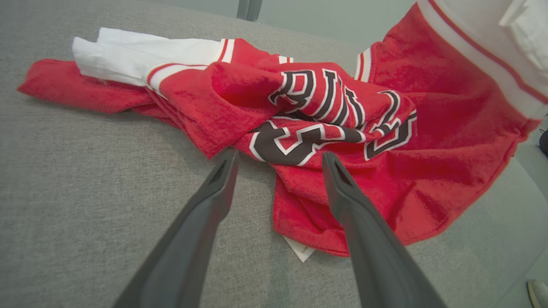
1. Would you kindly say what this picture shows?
The picture shows a rumpled red and white garment with bold lettering on a gray surface, with two dark gripper fingers in front of it.
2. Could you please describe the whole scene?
A crumpled red garment with white trim and black-and-white lettering lies on a gray fabric-like surface. Part of it on the right is raised up toward the top corner of the view. Two dark gripper fingers reach in from the bottom edge.
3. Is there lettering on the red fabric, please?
Yes, there is lettering on the red fabric.
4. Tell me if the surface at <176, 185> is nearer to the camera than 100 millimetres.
No
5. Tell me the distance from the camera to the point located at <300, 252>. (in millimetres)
About 139 millimetres
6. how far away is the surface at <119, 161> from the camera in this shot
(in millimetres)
About 130 millimetres
